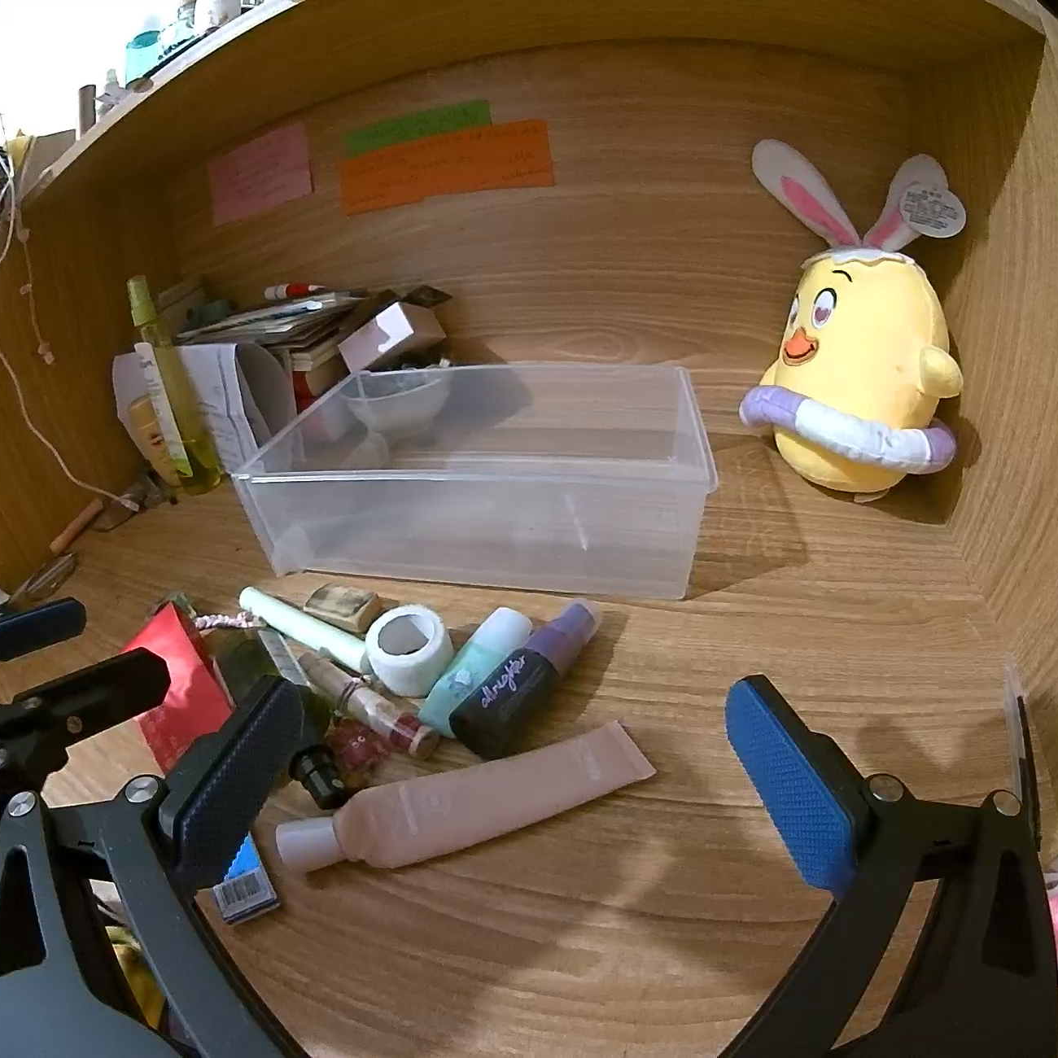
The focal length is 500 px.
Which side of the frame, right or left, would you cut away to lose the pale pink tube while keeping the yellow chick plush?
Left.
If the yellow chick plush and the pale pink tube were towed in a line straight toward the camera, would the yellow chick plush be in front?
No.
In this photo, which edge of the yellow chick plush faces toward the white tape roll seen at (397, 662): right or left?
Left.
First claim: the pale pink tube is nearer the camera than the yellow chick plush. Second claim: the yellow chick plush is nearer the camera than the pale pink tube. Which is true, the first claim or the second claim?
The first claim.
